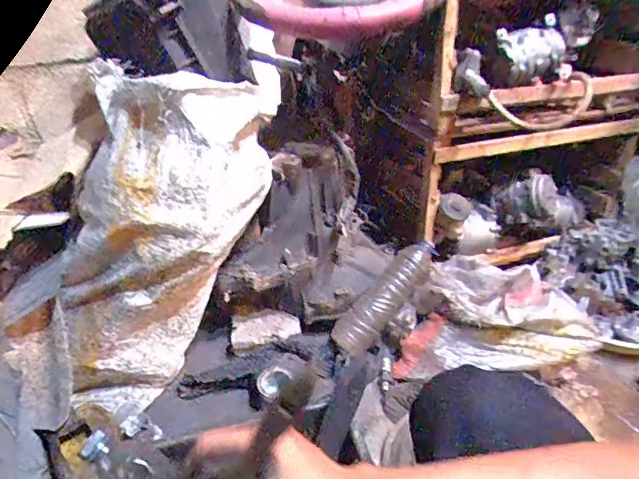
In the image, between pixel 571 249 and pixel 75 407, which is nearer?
pixel 75 407

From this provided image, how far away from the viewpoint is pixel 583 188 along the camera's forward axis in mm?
1183

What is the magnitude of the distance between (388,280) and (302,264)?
0.640 ft

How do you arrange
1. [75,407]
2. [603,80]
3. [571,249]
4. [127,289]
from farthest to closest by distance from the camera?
[571,249] → [603,80] → [75,407] → [127,289]

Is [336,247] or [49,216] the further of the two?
[336,247]

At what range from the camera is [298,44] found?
790 millimetres

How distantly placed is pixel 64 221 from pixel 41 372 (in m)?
0.30

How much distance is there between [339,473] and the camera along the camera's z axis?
1.022 feet

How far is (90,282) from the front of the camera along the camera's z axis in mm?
791

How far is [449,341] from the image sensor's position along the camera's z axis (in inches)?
36.93

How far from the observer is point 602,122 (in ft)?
3.34

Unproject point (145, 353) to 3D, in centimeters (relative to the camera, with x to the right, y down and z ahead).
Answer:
(-34.9, 22.8, 88.5)

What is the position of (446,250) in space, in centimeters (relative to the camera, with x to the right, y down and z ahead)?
(30.5, 2.8, 106.3)

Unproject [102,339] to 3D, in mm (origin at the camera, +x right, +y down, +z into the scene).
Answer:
(-398, 183, 810)

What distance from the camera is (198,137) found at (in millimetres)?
671

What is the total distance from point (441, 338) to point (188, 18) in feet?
2.54

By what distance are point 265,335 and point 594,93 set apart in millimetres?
910

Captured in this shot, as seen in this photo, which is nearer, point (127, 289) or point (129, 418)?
point (127, 289)

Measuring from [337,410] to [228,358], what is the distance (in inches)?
10.69

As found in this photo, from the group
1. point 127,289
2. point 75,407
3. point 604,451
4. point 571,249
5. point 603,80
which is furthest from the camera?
point 571,249

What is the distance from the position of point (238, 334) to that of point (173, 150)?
49.0cm

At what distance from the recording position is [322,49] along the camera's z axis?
2.425ft

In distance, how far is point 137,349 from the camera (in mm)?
873
